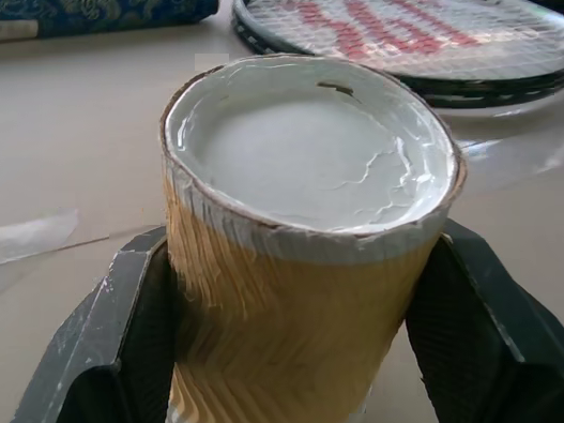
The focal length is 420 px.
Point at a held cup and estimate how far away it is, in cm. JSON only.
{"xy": [305, 260], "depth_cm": 6.1}
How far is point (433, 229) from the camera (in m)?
0.069
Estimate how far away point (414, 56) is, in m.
0.307
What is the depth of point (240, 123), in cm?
8.6
